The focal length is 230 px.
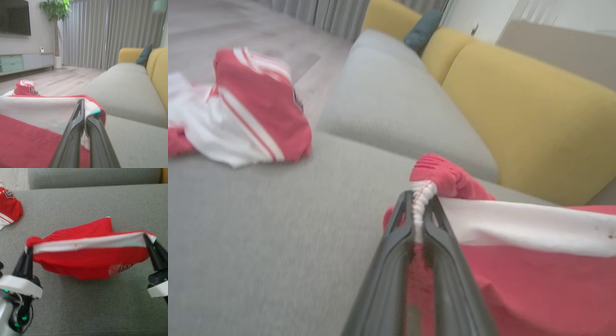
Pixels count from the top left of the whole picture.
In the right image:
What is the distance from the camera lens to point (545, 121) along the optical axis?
64.9 centimetres

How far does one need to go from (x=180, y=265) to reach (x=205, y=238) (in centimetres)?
2.6

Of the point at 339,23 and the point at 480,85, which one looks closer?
the point at 480,85

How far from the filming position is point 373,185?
329 mm

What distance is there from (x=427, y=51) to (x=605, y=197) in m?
1.901

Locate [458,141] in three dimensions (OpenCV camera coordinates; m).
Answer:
(0.205, -0.083, 0.689)

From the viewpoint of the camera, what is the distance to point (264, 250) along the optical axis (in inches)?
8.09

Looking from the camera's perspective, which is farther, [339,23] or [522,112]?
[339,23]

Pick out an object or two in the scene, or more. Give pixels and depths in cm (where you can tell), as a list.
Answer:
- yellow cushion (538, 116): 67.8 cm
- garment (561, 275)

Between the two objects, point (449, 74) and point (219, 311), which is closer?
point (219, 311)

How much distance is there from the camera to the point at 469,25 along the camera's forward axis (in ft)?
7.247

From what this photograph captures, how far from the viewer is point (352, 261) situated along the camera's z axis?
0.222 m

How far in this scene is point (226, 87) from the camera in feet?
0.891

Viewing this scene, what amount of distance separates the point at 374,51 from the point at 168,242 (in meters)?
1.377

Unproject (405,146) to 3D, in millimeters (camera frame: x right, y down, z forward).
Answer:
(36, -55, 604)

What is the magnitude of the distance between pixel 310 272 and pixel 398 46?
2045 mm

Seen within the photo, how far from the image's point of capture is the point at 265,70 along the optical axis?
29.7cm

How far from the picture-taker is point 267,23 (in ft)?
7.817
